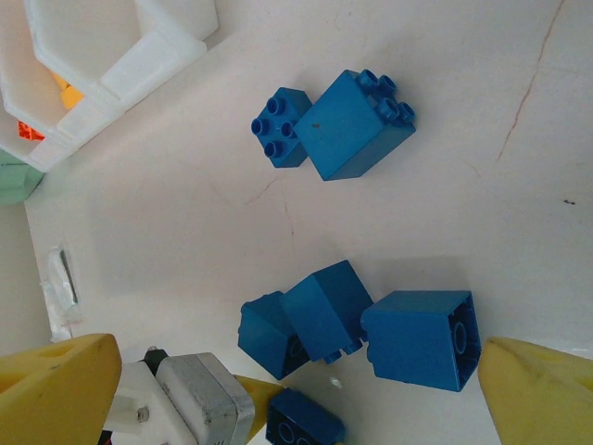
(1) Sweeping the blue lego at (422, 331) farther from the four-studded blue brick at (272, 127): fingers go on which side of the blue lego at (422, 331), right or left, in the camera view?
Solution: left
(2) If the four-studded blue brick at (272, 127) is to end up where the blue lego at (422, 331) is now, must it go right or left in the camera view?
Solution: right
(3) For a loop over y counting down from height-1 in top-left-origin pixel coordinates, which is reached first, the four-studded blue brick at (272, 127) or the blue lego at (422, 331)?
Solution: the blue lego
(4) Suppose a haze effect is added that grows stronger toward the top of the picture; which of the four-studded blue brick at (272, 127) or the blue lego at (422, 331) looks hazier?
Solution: the four-studded blue brick
